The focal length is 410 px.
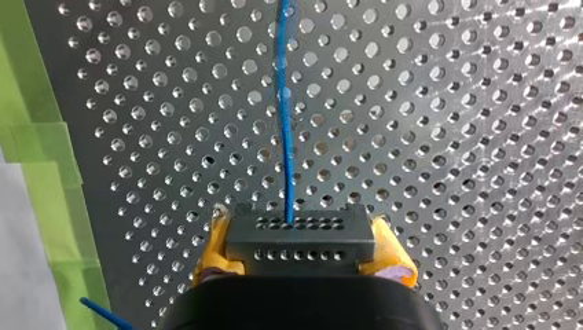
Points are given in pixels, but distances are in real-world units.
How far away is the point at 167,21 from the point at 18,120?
12.7cm

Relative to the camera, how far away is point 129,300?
1.093 feet

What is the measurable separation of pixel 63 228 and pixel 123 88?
0.120 metres

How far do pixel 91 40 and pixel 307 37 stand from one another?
139 millimetres

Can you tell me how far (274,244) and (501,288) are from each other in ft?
0.902

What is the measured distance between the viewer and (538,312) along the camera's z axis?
0.329m

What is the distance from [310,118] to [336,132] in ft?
0.070

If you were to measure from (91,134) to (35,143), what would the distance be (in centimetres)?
4.2

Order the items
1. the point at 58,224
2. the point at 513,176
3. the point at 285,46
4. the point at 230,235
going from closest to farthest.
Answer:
the point at 230,235 → the point at 285,46 → the point at 513,176 → the point at 58,224

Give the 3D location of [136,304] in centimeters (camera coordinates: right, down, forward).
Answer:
(-12.6, 10.3, 33.4)

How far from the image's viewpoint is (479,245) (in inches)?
12.34

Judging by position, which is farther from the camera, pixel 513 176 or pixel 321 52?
pixel 513 176

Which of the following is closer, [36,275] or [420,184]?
[420,184]

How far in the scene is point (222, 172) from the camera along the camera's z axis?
29.8 centimetres

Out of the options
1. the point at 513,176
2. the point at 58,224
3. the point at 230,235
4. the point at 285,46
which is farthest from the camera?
the point at 58,224

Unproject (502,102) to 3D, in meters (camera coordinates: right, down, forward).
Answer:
(0.138, -0.049, 0.275)

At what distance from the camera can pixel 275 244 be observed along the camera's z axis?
114mm

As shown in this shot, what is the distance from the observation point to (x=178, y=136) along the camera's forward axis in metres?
0.289

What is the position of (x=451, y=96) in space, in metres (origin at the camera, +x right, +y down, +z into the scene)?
(0.104, -0.053, 0.274)

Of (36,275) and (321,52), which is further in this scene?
(36,275)

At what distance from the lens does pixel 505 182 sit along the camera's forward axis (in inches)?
11.54

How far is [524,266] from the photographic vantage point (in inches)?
12.41

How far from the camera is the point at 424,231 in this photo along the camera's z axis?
308 mm
